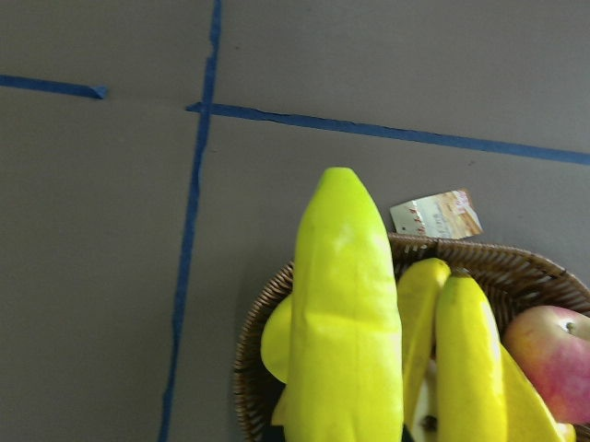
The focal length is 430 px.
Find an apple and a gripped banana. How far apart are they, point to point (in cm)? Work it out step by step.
Apple: pixel (543, 354), depth ≈ 30.3 cm
Gripped banana: pixel (346, 322), depth ≈ 11.2 cm
Offset across the image ≈ 17.7 cm
Depth offset = 30.3 - 11.2 = 19.1 cm
Straight-line distance = √(offset across the image² + depth offset²) = √(17.7² + 19.1²) = 26.0 cm
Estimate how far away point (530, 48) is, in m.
0.39
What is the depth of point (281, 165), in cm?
38.2
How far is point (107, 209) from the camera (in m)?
0.38
